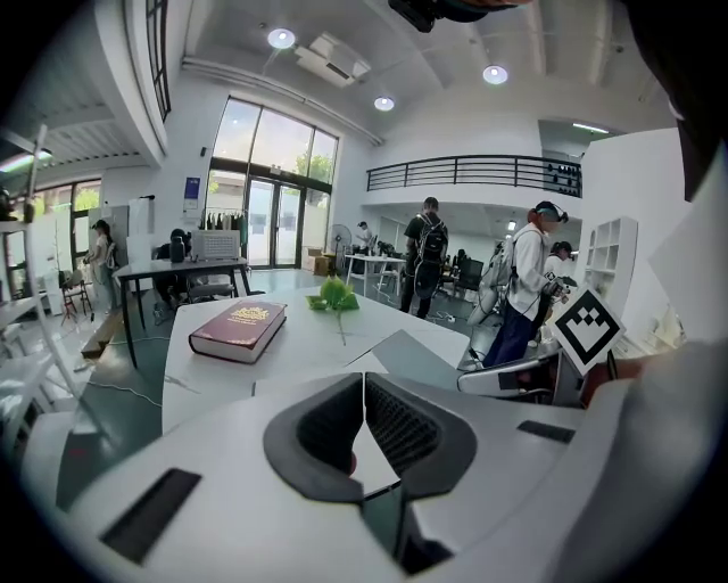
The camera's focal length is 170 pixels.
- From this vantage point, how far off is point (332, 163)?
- Around 472.6 cm
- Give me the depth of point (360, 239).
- Around 535.1 cm
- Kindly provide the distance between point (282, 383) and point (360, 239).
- Around 535.0 cm
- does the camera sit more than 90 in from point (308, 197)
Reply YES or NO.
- YES
